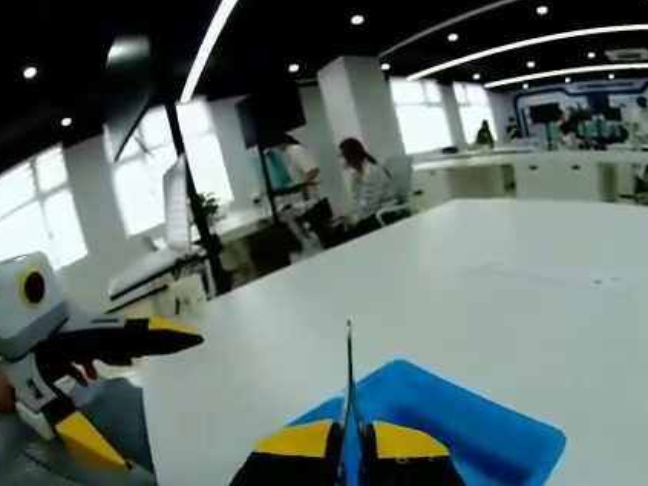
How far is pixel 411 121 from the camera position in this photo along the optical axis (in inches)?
190.40

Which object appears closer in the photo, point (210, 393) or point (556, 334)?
point (556, 334)

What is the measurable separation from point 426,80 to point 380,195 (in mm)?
3994

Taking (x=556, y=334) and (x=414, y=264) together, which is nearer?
(x=556, y=334)

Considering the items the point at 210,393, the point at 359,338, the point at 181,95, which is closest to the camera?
the point at 210,393

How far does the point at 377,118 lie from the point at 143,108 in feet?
11.657

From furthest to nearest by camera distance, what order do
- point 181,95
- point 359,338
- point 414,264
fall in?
point 181,95 → point 414,264 → point 359,338

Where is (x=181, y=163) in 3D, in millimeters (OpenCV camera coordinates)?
(-366, -207, 756)

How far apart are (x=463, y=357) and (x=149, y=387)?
1.456 ft

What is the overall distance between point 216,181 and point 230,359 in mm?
3823

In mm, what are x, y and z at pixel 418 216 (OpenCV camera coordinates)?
(316, -90, 1049)

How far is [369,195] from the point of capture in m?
2.186

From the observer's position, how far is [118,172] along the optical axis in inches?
131.24

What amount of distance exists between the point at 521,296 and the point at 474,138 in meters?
5.640

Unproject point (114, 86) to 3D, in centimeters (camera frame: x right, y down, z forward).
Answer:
(-65.3, -49.0, 75.8)

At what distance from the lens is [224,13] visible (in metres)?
1.958

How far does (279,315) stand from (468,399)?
411 millimetres

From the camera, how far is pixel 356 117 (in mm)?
3639

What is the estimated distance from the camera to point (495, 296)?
16.49 inches

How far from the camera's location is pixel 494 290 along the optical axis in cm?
43.8

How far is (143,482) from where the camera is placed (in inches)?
8.47

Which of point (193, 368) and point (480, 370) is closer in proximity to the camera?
point (480, 370)

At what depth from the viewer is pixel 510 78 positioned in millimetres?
4737
